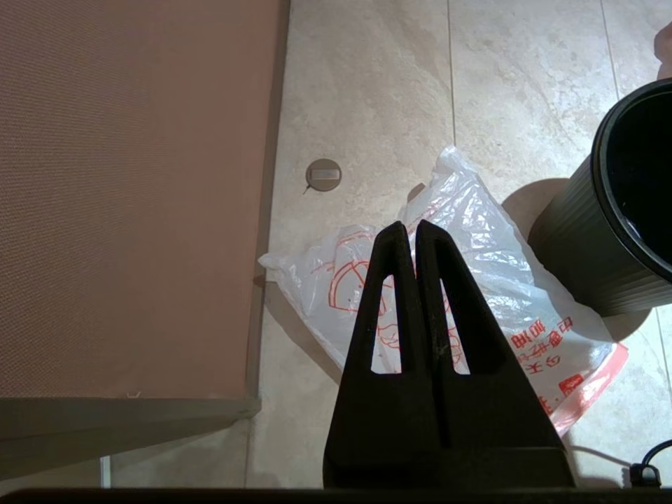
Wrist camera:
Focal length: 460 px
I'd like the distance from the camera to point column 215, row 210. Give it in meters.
About 0.486 m.

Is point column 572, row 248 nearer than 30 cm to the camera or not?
No.

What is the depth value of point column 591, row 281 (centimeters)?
About 55.0 cm.

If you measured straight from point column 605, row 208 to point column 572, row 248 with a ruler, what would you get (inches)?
About 4.6 in.

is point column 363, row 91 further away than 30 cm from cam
Yes.

